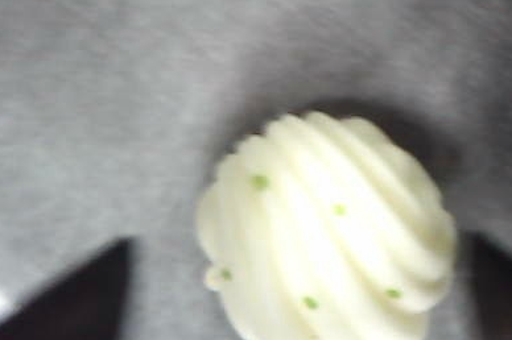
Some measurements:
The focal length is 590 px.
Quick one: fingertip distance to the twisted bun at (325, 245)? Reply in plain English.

The gap between the jaw tips and the twisted bun at (325, 245) is about 1 cm.

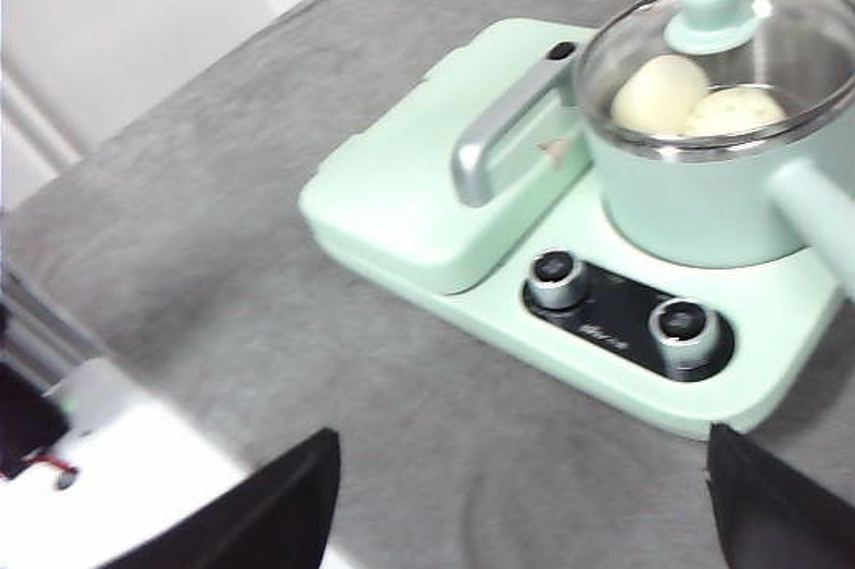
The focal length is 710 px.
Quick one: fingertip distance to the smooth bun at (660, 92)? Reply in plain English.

The gap between the jaw tips and the smooth bun at (660, 92) is about 34 cm.

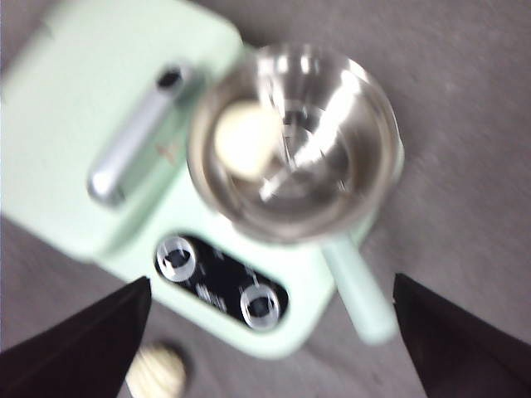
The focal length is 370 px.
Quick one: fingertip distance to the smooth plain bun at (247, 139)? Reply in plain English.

The gap between the jaw tips and the smooth plain bun at (247, 139) is about 19 cm.

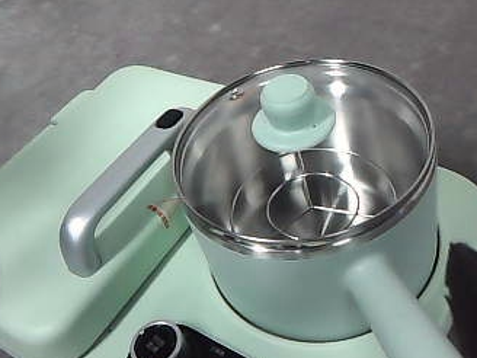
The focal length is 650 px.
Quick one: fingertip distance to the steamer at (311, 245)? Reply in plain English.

The gap between the jaw tips and the steamer at (311, 245) is about 22 cm.

